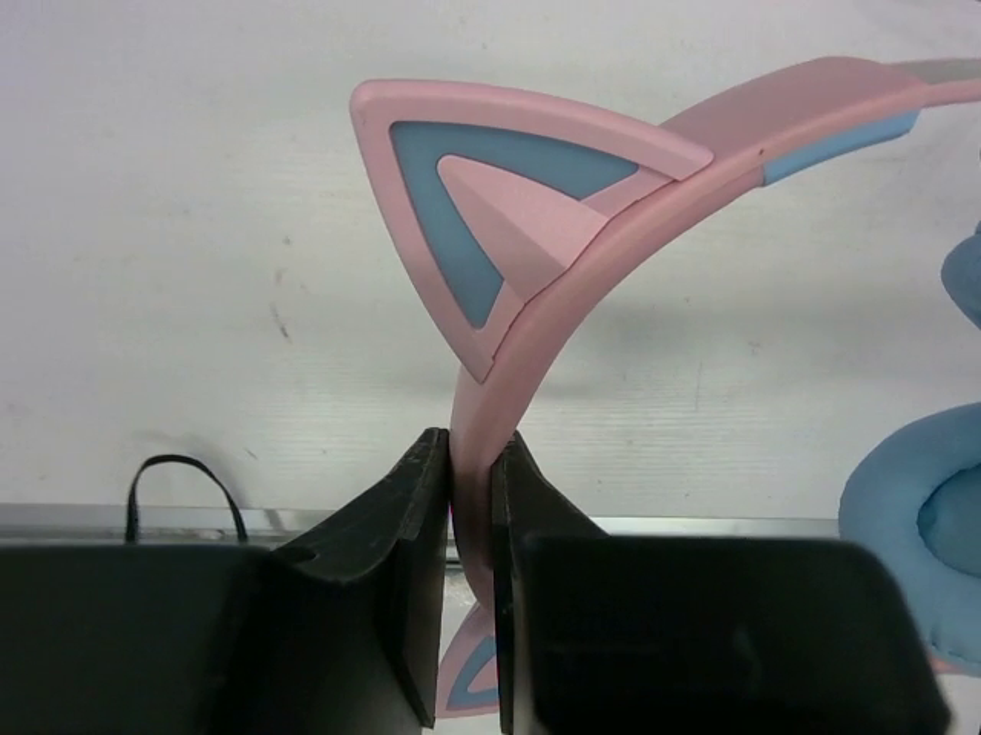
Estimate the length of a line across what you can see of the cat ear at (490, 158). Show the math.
Physical size ≈ 3.7 cm
Edges: (416, 81), (580, 252)
Apparent size = sqrt((580 - 416)^2 + (252 - 81)^2) = 237 px
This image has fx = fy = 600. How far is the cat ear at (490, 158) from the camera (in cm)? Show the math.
Depth = focal length * physical size / apparent size = 600 * 3.7 / 237 = 9.4 cm
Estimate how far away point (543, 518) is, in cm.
8.9
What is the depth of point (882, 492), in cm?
18.3
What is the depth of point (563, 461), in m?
0.394
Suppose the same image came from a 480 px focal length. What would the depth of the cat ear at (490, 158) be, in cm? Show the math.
Depth = focal length * physical size / apparent size = 480 * 3.7 / 237 = 7.5 cm
